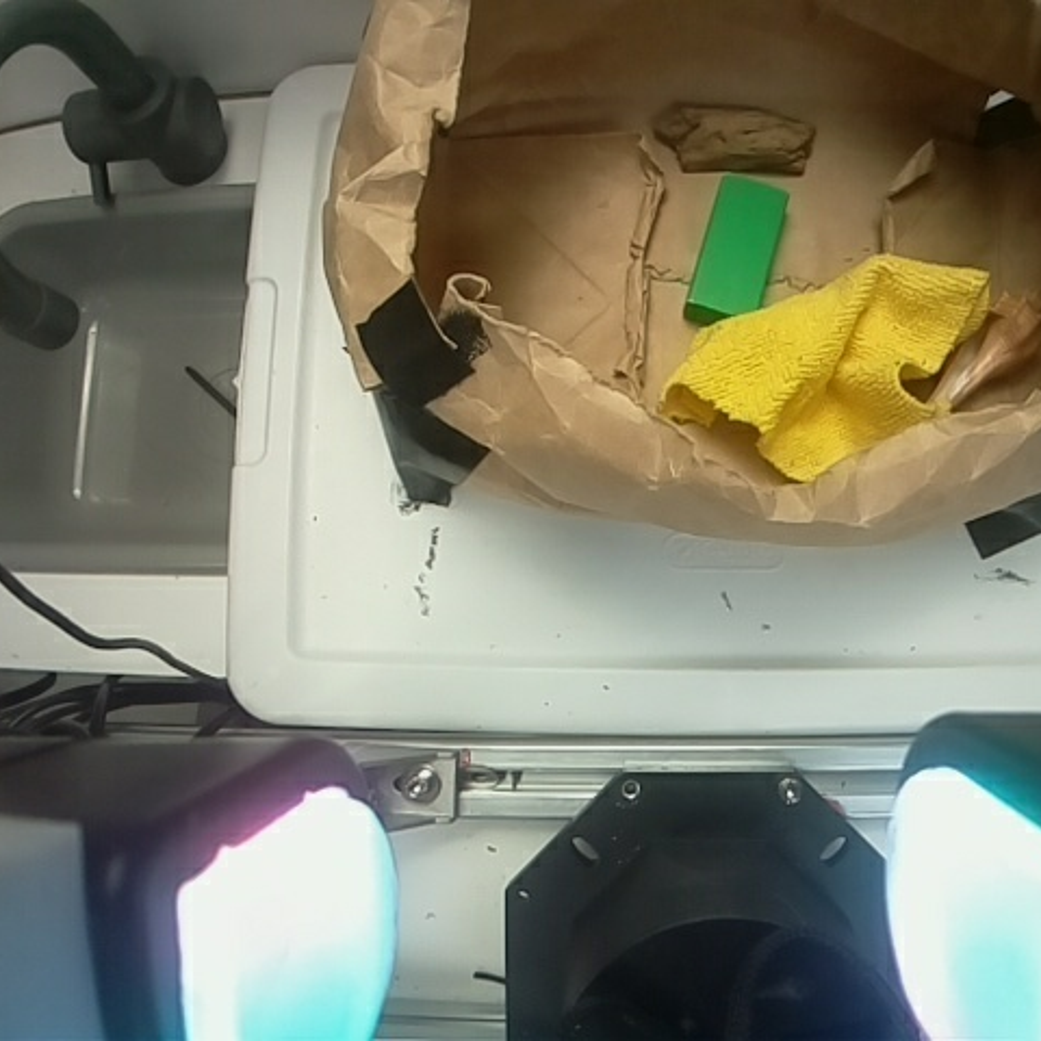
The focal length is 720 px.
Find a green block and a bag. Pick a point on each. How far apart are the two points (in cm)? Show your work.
Green block: pixel (736, 246), depth ≈ 29.0 cm
Bag: pixel (599, 467), depth ≈ 18.3 cm
Offset across the image ≈ 11.4 cm
Depth offset = 29.0 - 18.3 = 10.7 cm
Distance = sqrt(offset across the image^2 + depth offset^2) = sqrt(11.4^2 + 10.7^2) = 15.6 cm
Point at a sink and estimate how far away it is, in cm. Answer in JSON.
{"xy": [81, 413], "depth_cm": 31.6}
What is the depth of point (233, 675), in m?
0.29
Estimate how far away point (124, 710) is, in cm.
30.1
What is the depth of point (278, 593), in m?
0.30
